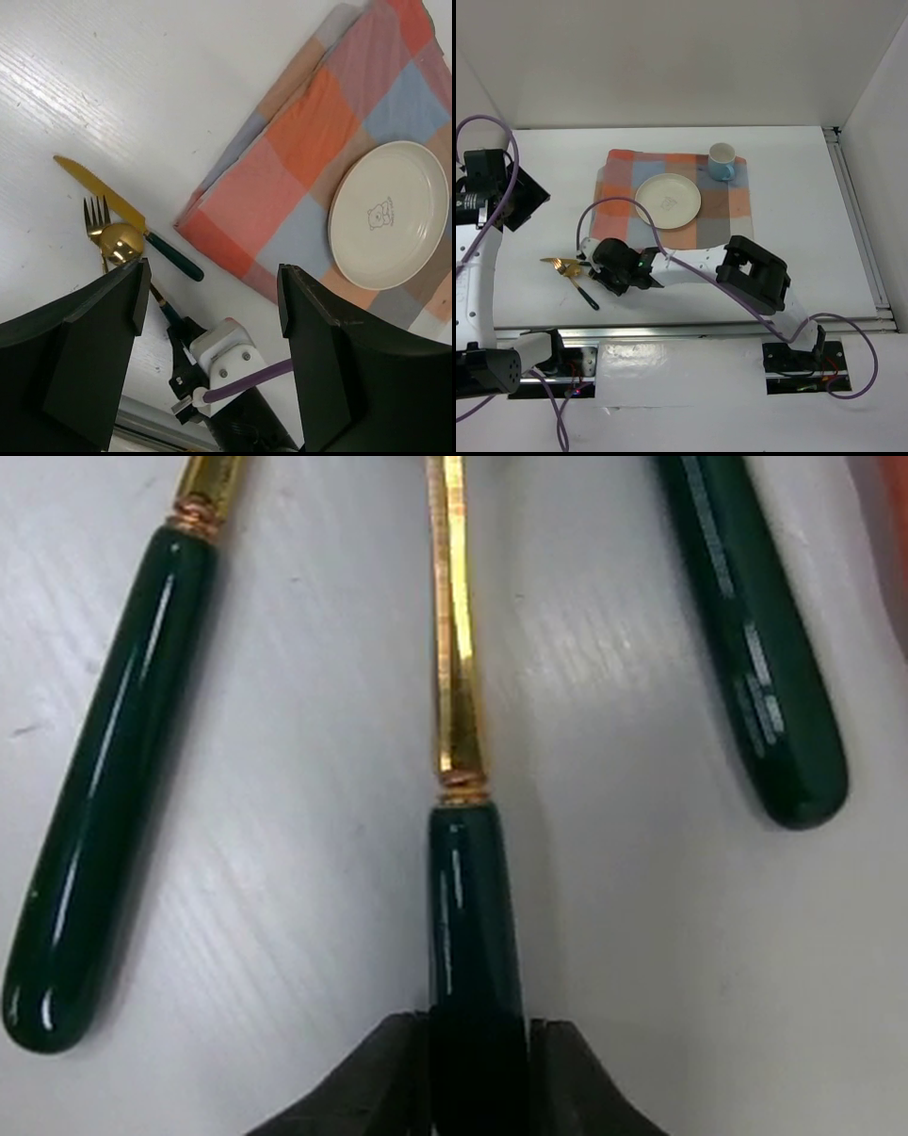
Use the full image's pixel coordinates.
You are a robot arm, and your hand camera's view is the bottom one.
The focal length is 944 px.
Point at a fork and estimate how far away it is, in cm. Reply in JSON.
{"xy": [114, 808], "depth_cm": 14.2}
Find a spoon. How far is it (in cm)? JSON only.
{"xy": [479, 929], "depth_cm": 13.6}
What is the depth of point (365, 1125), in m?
0.10
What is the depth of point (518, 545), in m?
0.14
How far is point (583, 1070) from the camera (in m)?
0.12
